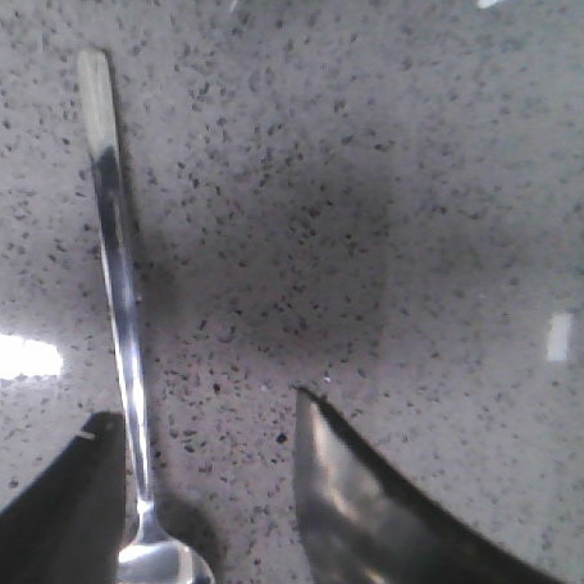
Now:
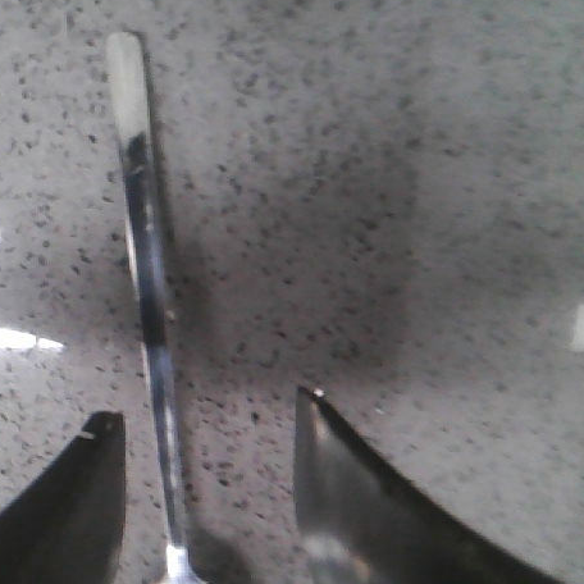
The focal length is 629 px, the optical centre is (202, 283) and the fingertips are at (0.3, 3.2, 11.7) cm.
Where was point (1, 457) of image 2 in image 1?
out of view
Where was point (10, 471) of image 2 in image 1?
out of view
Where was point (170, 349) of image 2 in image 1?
[138, 328]
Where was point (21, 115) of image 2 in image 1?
[2, 122]
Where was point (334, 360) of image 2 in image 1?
[288, 335]
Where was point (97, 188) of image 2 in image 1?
[71, 185]
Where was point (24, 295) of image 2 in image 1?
[6, 281]
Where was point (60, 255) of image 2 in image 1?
[38, 245]
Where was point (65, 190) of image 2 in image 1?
[42, 187]
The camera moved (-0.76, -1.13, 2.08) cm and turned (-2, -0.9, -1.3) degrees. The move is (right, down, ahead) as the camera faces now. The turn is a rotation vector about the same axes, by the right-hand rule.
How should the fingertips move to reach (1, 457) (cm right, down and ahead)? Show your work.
In image 1: out of view, so can't triangulate
Depth by eye ≈ 17.0 cm
Right of the camera = (x − centre x) × depth ÷ focal length = (1 − 202) × 17.0 ÷ 629 = -5.4 cm
Down from the camera = (y − centre y) × depth ÷ focal length = (457 − 283) × 17.0 ÷ 629 = 4.7 cm
From the fingertips = (right, down, depth) − fingertips = (-5.4, 4.7, 17.0) − (0.3, 3.2, 11.7) = (-5.7, 1.5, 5.3) cm
If I closed now, would that point be between the fingertips? no
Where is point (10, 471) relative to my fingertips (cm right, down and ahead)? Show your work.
In image 1: out of view, so can't triangulate
Depth by eye ≈ 17.1 cm
Right of the camera = (x − centre x) × depth ÷ focal length = (10 − 202) × 17.1 ÷ 629 = -5.2 cm
Down from the camera = (y − centre y) × depth ÷ focal length = (471 − 283) × 17.1 ÷ 629 = 5.1 cm
From the fingertips = (right, down, depth) − fingertips = (-5.2, 5.1, 17.1) − (0.3, 3.2, 11.7) = (-5.5, 1.9, 5.4) cm
If I closed now, would that point be between the fingertips? no
